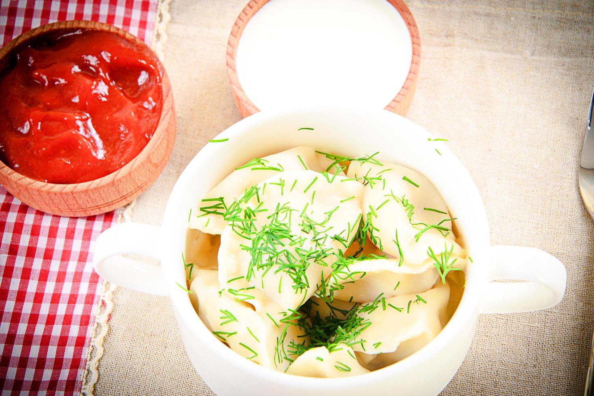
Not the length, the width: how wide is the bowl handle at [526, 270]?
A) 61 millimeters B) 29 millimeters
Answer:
B) 29 millimeters
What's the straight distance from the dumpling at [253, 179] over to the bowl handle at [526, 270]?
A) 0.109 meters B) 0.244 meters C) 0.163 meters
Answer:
A) 0.109 meters
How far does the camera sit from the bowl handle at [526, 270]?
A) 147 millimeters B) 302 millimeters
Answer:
B) 302 millimeters
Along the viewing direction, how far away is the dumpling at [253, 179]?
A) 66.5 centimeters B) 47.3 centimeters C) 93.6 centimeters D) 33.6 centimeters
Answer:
D) 33.6 centimeters
